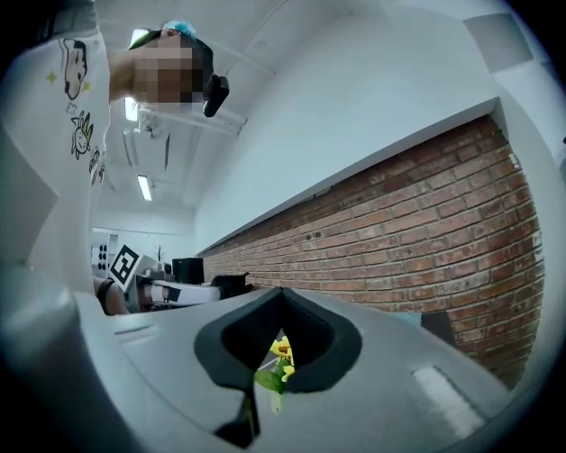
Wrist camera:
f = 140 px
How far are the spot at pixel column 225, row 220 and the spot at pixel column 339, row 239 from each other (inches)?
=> 51.9
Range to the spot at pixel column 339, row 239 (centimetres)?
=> 67.3
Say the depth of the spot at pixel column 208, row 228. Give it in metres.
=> 2.210
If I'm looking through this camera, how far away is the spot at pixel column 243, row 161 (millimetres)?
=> 1309
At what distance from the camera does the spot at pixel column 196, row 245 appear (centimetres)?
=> 322.7
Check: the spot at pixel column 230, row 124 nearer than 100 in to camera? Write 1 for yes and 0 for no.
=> 1
